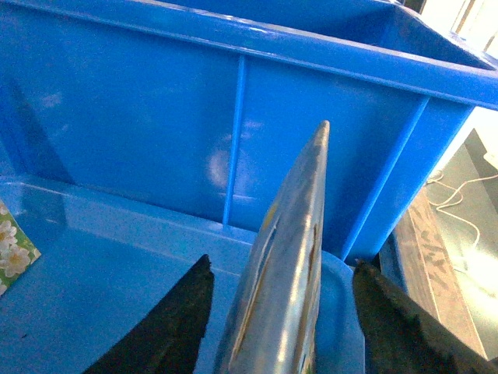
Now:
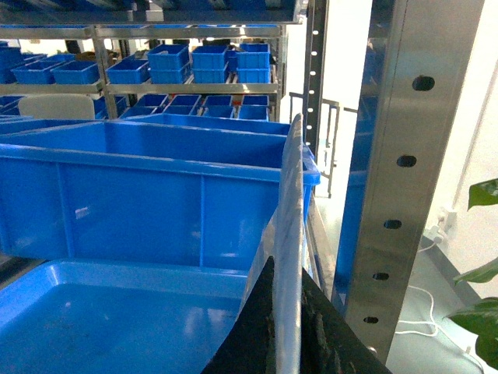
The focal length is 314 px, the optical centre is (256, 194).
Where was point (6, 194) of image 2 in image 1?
out of view
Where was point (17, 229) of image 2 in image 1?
out of view
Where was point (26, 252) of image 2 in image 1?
out of view
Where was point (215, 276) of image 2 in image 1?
[245, 245]
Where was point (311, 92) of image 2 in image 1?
out of view
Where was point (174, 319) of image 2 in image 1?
hidden
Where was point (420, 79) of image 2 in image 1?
out of view
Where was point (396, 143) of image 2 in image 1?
out of view
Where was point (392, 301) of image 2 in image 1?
out of view
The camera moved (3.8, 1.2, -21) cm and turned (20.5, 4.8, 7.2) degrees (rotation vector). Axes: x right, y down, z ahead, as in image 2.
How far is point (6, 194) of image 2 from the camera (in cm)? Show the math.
Same point in image 1: out of view, so can't triangulate
Estimated depth ≈ 42.5 cm
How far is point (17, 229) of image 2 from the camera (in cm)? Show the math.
Same point in image 1: out of view, so can't triangulate
Estimated depth ≈ 44.4 cm
